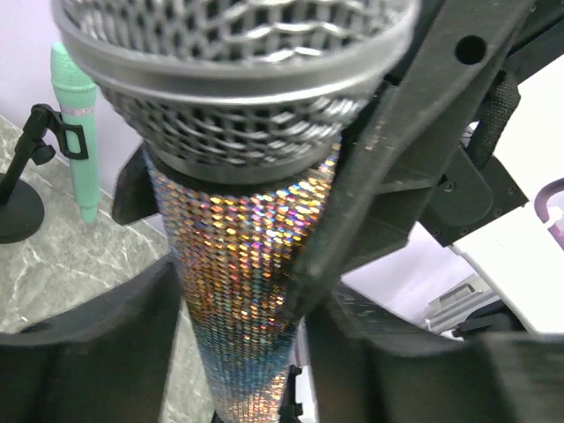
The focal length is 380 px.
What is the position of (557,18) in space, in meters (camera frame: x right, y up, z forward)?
(0.129, 0.090, 0.186)

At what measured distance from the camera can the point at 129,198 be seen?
0.273 ft

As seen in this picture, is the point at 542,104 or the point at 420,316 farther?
the point at 420,316

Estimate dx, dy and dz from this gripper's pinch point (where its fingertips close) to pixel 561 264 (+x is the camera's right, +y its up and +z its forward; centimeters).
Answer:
(21.4, -2.0, 13.2)

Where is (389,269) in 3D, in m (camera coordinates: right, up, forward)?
(0.195, -0.106, 0.710)

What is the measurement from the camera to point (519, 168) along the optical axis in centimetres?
59.3

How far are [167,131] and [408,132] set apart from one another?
5.5cm

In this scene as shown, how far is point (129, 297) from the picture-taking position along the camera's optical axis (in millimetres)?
92

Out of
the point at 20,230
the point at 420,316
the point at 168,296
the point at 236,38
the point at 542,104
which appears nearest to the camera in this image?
the point at 236,38

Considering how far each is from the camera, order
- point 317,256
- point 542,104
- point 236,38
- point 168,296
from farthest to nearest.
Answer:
point 542,104, point 168,296, point 317,256, point 236,38

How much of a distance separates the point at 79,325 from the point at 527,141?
2.115 ft

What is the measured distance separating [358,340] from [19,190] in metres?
0.60

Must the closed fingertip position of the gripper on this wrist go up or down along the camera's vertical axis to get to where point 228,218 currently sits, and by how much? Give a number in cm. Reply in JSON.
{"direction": "up", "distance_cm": 1.7}

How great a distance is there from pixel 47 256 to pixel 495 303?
55.4cm

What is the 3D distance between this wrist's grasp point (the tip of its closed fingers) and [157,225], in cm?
57.6

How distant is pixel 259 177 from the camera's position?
0.229ft

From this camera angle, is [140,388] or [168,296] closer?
[140,388]

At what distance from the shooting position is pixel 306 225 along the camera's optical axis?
8.1 centimetres

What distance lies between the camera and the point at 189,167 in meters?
0.07

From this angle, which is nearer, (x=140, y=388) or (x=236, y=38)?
(x=236, y=38)

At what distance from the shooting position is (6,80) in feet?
2.00

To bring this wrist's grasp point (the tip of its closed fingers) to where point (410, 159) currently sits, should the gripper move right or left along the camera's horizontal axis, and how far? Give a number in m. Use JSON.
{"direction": "right", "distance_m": 0.056}

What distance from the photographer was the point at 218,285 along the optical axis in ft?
0.30

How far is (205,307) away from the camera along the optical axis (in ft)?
0.33

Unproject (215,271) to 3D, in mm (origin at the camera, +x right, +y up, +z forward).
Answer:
(-16, -14, 88)

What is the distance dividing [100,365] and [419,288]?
733mm

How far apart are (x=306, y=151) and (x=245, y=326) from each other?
0.193 feet
